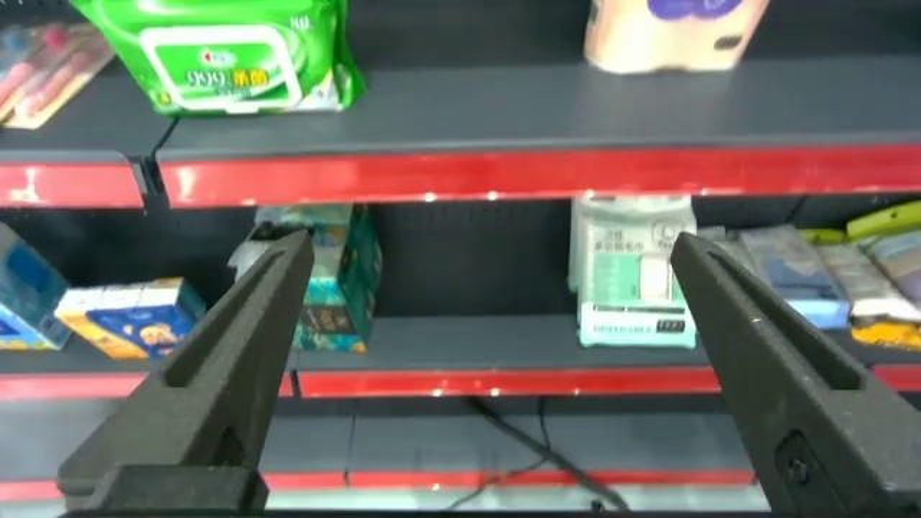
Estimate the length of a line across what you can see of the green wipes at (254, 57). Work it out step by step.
Physical size ≈ 19.8 cm
Opposite edges: (121, 57), (351, 57)
Size in the image = 351 - 121 = 230 px
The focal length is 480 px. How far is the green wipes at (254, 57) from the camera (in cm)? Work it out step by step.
Distance = focal length × physical size / size in the image = 480 × 19.8 / 230 = 41.3 cm
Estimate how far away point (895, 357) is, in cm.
72.7
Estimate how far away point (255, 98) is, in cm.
43.4
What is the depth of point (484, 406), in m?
1.070
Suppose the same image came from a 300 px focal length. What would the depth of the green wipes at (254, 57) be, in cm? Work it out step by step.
Distance = focal length × physical size / size in the image = 300 × 19.8 / 230 = 25.8 cm
